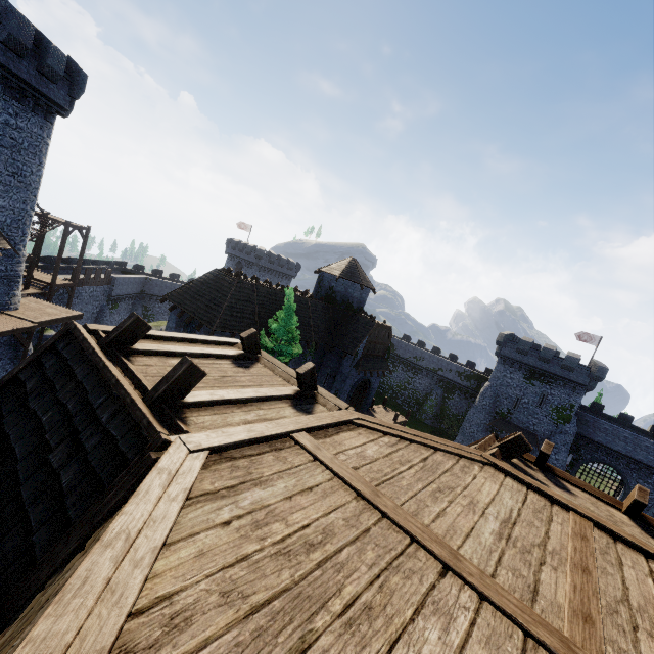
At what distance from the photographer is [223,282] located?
22531 millimetres

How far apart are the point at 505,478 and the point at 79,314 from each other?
32.1 metres

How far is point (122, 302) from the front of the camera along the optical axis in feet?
153

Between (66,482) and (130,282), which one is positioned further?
(130,282)

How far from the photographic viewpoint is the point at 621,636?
2527 mm

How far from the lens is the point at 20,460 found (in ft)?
10.5

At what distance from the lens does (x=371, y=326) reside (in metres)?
28.9

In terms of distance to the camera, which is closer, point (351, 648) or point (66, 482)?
point (351, 648)

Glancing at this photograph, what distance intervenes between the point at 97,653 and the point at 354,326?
28433mm

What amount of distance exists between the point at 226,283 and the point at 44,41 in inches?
665

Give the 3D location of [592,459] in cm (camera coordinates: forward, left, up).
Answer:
(3975, -3223, -1609)

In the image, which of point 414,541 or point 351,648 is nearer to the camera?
point 351,648

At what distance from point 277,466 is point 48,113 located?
2957cm

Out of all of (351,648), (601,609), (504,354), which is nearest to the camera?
(351,648)

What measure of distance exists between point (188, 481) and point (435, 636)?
1.89 meters

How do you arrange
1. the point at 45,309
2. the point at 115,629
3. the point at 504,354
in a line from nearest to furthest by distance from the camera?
the point at 115,629 < the point at 45,309 < the point at 504,354

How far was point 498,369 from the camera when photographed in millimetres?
44250

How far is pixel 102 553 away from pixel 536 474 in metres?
5.95

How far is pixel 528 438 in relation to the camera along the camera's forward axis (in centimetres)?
4069

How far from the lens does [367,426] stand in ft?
15.6

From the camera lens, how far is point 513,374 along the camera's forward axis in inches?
1697

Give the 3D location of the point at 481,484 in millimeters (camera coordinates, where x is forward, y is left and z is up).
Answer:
(4281, -2027, -2067)

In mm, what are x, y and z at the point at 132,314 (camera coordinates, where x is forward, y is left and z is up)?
(4410, 2625, 172)
